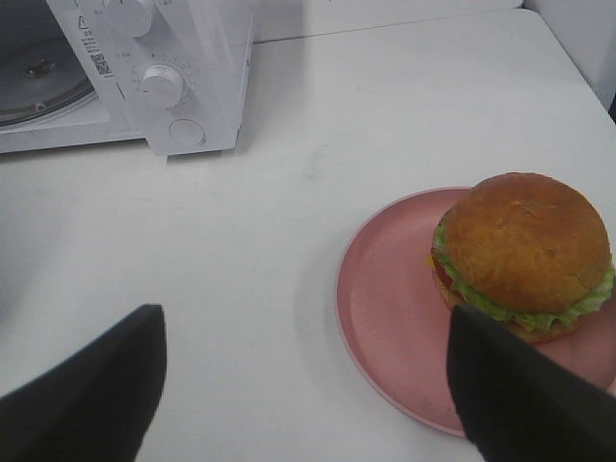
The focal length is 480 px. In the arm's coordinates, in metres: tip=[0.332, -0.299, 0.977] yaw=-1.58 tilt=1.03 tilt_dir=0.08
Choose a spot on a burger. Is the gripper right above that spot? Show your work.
Burger: at (525, 252)
Spot straight below the gripper: below the image
Error right in the image ~ 0.119 m
Error up in the image ~ 0.115 m
Image right, in the arm's axes = (cos(yaw), sin(yaw)) = (cos(-1.58), sin(-1.58)) = (-0.009, -1.000)
Image up, in the arm's axes = (-sin(yaw), cos(yaw)) = (1.000, -0.009)
Move = error right * image right + error up * image up = 0.119 * (-0.009, -1.000) + 0.115 * (1.000, -0.009) = (0.114, -0.120) m
Target = tip + move = (0.332, -0.299) + (0.114, -0.120) = (0.446, -0.419) m
Length of the move = sqrt(0.114**2 + (-0.120)**2) = 0.166 m
Lined up (within 0.02 m)? 0.166 >= 0.02, so no
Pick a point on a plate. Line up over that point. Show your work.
Plate: at (385, 319)
Spot straight below the gripper: below the image
Error right in the image ~ 0.033 m
Error up in the image ~ 0.117 m
Image right, in the arm's axes = (cos(yaw), sin(yaw)) = (cos(-1.58), sin(-1.58)) = (-0.009, -1.000)
Image up, in the arm's axes = (-sin(yaw), cos(yaw)) = (1.000, -0.009)
Move = error right * image right + error up * image up = 0.033 * (-0.009, -1.000) + 0.117 * (1.000, -0.009) = (0.117, -0.034) m
Target = tip + move = (0.332, -0.299) + (0.117, -0.034) = (0.449, -0.333) m
Length of the move = sqrt(0.117**2 + (-0.034)**2) = 0.122 m
Lined up to begin with (within 0.02 m)? 0.122 >= 0.02, so no
